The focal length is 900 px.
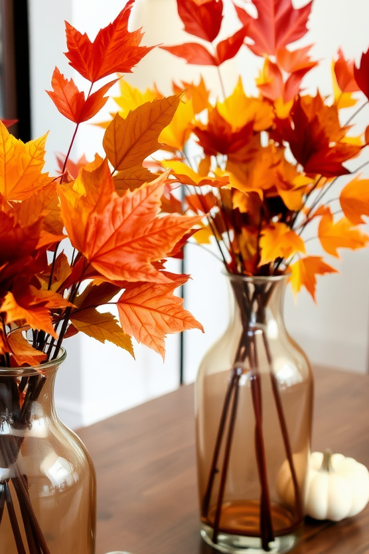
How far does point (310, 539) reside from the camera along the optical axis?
104cm

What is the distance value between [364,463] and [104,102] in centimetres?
78

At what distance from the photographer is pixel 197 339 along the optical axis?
12.1 feet

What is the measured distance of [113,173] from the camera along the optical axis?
670 millimetres

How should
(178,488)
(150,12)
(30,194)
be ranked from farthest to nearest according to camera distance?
(150,12) → (178,488) → (30,194)

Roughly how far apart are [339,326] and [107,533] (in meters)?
2.82

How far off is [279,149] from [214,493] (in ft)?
1.30

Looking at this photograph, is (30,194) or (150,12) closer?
(30,194)

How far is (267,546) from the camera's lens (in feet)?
3.26

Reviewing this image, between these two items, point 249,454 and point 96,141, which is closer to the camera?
point 249,454

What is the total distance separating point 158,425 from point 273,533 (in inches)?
16.0

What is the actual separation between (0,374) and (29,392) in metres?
0.03

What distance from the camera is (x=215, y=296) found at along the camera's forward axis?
148 inches

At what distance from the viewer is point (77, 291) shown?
0.67 meters

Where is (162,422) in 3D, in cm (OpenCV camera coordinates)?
(-3, 22, 138)

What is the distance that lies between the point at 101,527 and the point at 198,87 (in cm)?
52

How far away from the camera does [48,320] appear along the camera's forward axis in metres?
0.56

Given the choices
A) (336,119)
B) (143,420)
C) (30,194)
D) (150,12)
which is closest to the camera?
(30,194)

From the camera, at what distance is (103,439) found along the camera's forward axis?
1318mm

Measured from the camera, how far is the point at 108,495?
1138 millimetres

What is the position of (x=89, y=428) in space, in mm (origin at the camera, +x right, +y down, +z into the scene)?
(-146, 232, 1366)

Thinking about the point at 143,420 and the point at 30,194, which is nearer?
the point at 30,194

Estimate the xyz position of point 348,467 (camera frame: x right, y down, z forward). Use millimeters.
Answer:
(197, 230, 1091)
